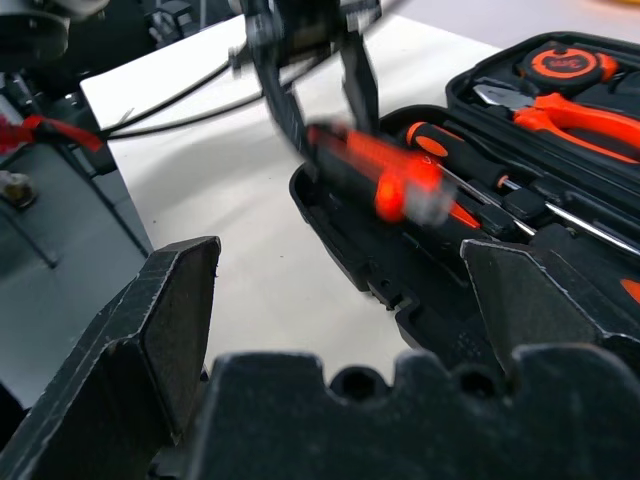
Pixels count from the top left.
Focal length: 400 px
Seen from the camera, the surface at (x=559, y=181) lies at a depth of 23.2 cm.
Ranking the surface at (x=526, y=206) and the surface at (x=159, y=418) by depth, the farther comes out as the surface at (x=526, y=206).
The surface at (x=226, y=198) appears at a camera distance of 32.1 cm.
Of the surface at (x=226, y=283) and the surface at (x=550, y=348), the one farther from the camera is the surface at (x=226, y=283).
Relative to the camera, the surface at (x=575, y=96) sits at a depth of 28.2 cm.
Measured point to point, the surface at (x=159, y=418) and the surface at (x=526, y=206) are 22.2 cm apart.
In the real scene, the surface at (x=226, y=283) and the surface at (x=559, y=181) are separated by 21.3 cm, point to point.
